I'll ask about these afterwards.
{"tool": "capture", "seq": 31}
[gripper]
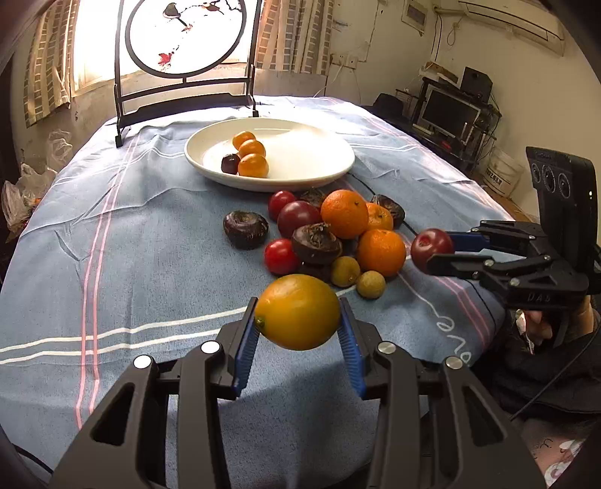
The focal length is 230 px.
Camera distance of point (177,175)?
approx. 27.9 centimetres

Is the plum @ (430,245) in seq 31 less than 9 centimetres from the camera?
no

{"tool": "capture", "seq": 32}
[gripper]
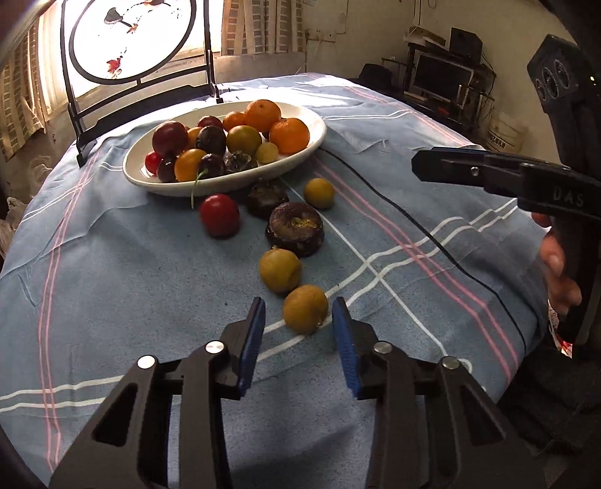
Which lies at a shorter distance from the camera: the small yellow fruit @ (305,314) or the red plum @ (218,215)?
the small yellow fruit

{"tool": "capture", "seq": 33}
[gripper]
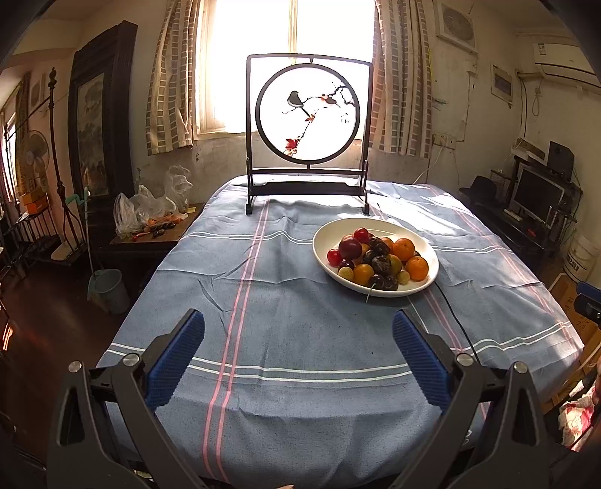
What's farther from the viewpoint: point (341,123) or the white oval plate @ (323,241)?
point (341,123)

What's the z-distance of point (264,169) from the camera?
approx. 64.1 centimetres

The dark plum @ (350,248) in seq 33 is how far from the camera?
approx. 39.0 centimetres

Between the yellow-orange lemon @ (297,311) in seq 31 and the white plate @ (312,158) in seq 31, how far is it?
approx. 31.0 centimetres

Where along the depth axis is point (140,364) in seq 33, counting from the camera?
approx. 5.9 centimetres

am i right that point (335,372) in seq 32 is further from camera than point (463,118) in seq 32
no

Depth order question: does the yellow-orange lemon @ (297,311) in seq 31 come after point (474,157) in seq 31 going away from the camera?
no

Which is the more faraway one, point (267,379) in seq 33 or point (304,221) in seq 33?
point (304,221) in seq 33

